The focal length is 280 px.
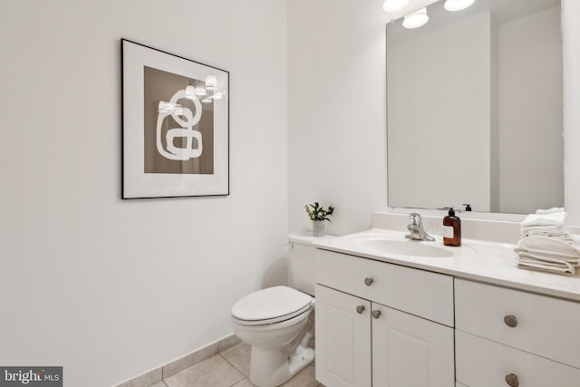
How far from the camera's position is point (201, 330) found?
1.78m

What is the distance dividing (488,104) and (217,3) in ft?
5.63

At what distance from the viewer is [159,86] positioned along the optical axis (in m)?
1.55

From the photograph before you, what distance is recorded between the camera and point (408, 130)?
5.24 ft

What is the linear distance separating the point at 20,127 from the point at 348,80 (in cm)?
174

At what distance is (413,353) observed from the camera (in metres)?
1.03

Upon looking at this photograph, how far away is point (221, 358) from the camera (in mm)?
1795

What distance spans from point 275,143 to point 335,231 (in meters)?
0.83

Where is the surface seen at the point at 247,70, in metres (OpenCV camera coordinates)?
(-0.30, -0.89, 2.02)

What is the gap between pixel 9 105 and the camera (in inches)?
46.2

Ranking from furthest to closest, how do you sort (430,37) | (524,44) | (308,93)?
(308,93) → (430,37) → (524,44)

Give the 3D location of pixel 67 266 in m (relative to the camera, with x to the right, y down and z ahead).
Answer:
(-1.04, 0.34, 1.31)

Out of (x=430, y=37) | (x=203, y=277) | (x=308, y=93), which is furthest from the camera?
(x=308, y=93)

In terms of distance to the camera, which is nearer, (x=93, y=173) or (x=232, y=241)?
(x=93, y=173)

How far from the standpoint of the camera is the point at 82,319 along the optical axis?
4.43 feet

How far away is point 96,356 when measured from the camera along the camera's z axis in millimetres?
1383

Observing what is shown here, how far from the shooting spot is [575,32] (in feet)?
3.60

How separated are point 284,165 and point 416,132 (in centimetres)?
104

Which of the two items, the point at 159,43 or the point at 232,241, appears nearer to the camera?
the point at 159,43

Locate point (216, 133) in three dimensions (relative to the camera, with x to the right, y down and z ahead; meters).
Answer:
(-0.48, -0.39, 1.81)

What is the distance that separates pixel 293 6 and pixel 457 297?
90.4 inches

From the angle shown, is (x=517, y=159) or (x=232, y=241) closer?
(x=517, y=159)

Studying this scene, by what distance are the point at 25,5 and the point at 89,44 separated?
0.24m
